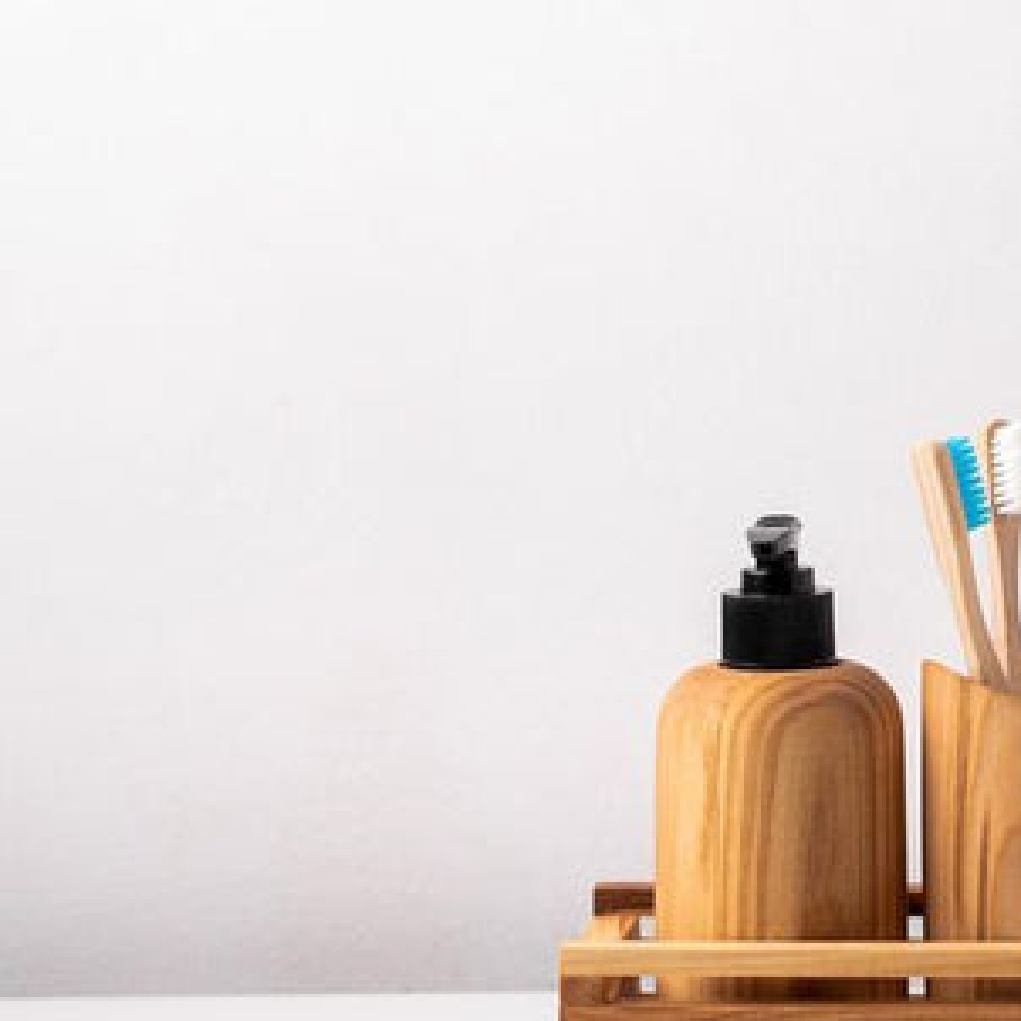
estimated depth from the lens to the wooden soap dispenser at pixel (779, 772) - 136 centimeters
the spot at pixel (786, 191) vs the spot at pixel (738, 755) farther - the spot at pixel (786, 191)
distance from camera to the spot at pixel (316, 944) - 166 centimeters
